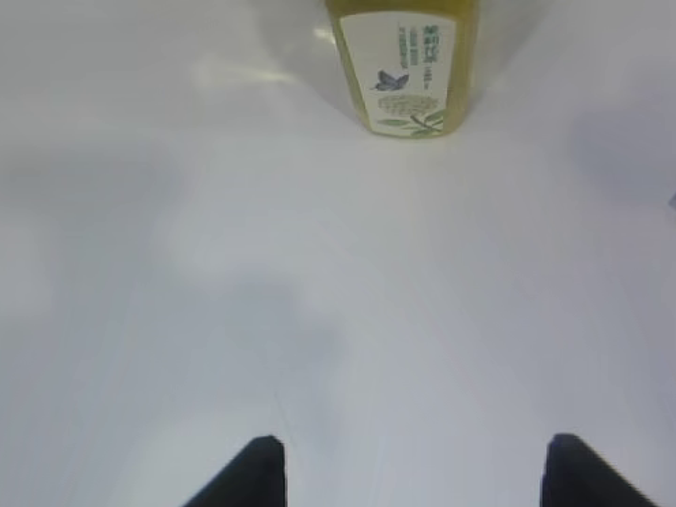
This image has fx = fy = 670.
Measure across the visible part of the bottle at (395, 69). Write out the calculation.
Actual size: about 5.6 cm
Endpoints: (345, 69), (470, 69)
Apparent size = 470 - 345 = 125 px
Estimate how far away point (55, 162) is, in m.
0.373
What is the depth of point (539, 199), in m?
0.360
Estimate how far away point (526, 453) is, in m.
0.345
